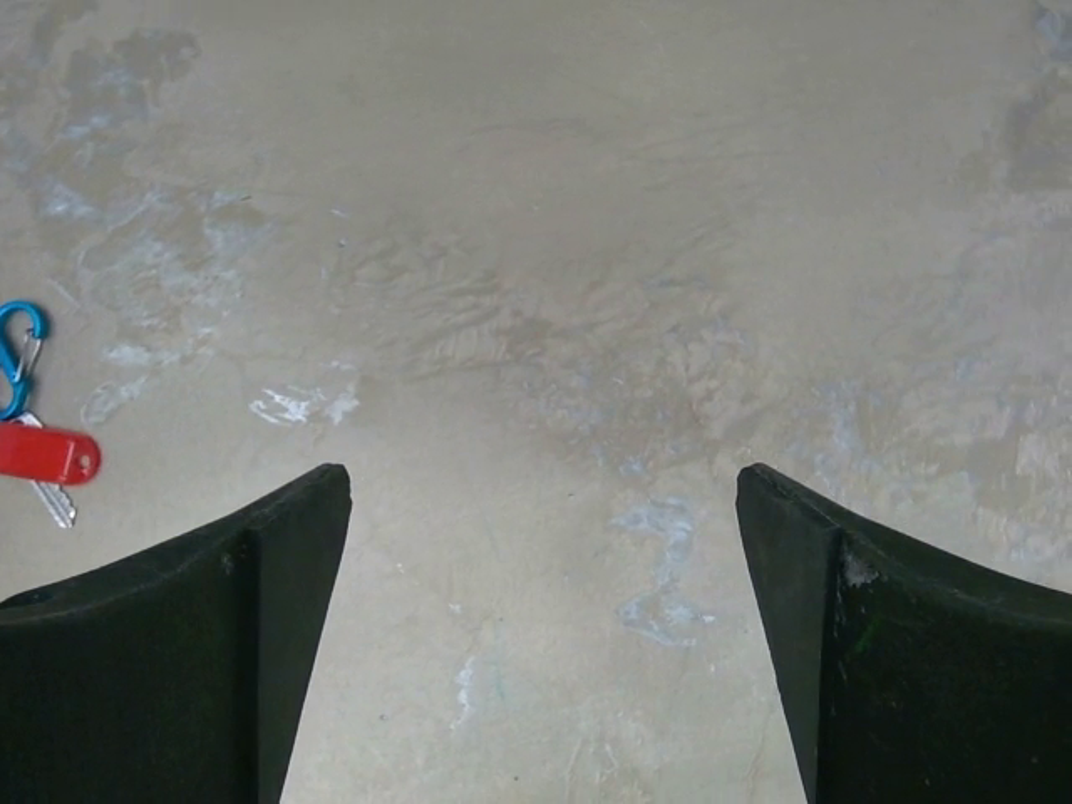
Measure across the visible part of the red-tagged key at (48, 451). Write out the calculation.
True size ≈ 2.2 cm
Endpoints: (44, 482), (52, 429)
Apparent size = √((52 - 44)² + (482 - 429)²) = 54 px
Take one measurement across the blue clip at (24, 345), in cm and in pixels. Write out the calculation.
True size ≈ 4.7 cm
Endpoints: (24, 300), (24, 411)
Apparent size = 411 - 300 = 111 px
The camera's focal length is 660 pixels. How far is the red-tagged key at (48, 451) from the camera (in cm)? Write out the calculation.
Distance from the camera = focal length · true size / apparent size = 660 · 2.2 / 54 = 26.9 cm
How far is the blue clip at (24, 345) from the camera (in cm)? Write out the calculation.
Distance from the camera = focal length · true size / apparent size = 660 · 4.7 / 111 = 27.9 cm
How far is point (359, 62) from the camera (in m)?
0.28
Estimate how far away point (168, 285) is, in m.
0.28
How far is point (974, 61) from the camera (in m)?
0.26
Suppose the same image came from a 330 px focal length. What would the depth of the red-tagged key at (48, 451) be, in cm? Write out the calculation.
Distance from the camera = focal length · true size / apparent size = 330 · 2.2 / 54 = 13.4 cm
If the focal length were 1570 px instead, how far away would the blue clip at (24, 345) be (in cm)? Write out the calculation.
Distance from the camera = focal length · true size / apparent size = 1570 · 4.7 / 111 = 66.5 cm
